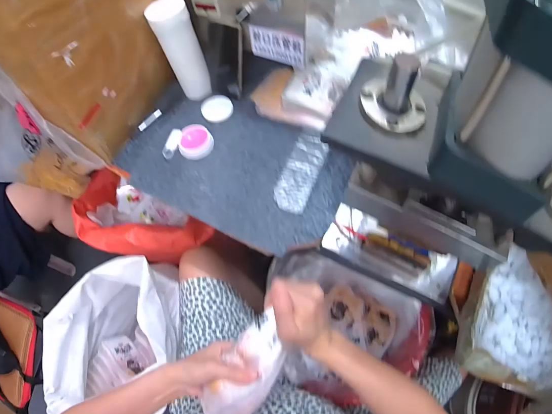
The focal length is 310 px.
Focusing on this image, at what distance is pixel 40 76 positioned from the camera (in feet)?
1.058

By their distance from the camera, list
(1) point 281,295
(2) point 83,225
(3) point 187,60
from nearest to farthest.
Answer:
1. (1) point 281,295
2. (3) point 187,60
3. (2) point 83,225

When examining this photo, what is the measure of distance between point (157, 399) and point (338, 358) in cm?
22.8

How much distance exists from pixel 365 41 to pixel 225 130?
321mm

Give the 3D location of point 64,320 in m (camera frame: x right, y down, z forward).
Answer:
(-0.443, 0.253, 0.520)

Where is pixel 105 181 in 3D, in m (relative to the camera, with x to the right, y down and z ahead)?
(-0.450, -0.063, 0.734)

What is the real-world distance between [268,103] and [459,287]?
0.444 metres

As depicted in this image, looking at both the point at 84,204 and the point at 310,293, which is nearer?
the point at 310,293

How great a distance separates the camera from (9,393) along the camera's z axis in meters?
0.471

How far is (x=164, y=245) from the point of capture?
63.1 cm

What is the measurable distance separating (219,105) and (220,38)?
0.137 meters

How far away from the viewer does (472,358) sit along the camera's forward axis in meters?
0.304

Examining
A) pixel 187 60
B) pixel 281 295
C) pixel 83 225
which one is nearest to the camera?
pixel 281 295

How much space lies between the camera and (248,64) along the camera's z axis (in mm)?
568

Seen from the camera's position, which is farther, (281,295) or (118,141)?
(118,141)

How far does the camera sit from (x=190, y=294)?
585 millimetres

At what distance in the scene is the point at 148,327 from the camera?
0.502 m

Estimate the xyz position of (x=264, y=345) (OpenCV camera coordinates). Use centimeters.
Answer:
(-1.1, 15.3, 31.9)

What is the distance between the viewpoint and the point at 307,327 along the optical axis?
304 millimetres

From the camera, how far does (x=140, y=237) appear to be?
2.070 feet

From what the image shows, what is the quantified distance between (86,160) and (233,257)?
40.4cm

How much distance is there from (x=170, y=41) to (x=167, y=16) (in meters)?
0.051
